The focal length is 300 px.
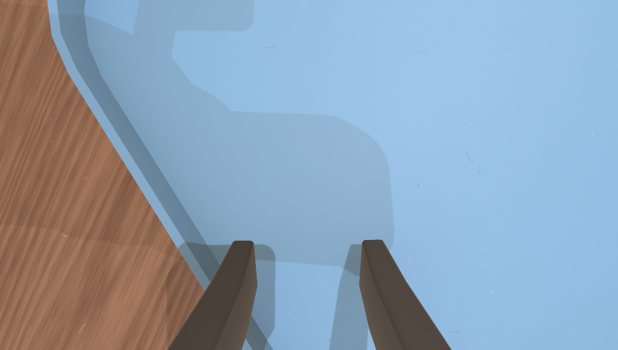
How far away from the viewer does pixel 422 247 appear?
0.111 meters

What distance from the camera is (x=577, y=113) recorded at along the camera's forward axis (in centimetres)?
10.3

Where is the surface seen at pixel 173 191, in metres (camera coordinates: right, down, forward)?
(-0.054, 0.007, 0.119)

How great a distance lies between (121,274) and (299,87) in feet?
0.353

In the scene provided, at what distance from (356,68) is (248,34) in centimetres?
4.3

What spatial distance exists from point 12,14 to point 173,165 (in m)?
0.096

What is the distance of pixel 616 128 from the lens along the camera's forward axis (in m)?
0.102

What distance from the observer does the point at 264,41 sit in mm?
113

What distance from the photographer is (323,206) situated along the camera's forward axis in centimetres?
11.4

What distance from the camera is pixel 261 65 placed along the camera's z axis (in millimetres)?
114

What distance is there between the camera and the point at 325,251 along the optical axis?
4.51 inches

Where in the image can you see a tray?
(374, 154)

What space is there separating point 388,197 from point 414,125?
2.8cm

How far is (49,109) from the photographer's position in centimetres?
12.7

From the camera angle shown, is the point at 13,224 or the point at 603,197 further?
the point at 13,224

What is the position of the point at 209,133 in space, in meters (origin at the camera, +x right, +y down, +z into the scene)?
(-0.039, -0.016, 0.117)

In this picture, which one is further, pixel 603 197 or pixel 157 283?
pixel 157 283
